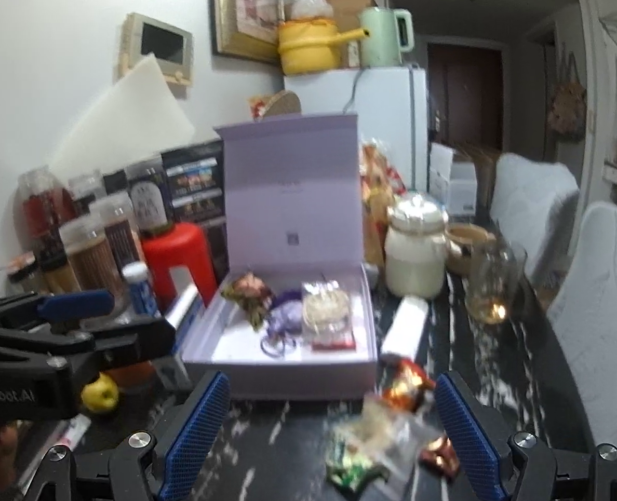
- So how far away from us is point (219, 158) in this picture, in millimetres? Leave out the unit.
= 521
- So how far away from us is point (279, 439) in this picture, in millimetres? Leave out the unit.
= 288
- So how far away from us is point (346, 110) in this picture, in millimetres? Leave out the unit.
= 1062
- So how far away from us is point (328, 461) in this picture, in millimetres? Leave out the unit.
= 248
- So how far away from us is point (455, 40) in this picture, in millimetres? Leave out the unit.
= 2858
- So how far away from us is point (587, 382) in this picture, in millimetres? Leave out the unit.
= 293
